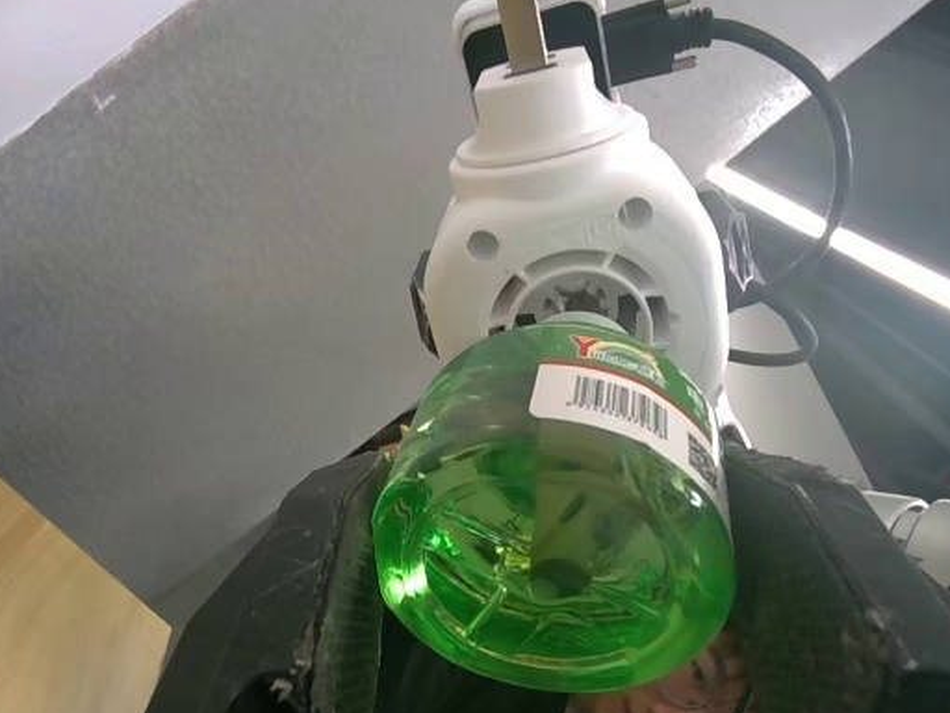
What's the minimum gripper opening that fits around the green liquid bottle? roughly 0.041 m
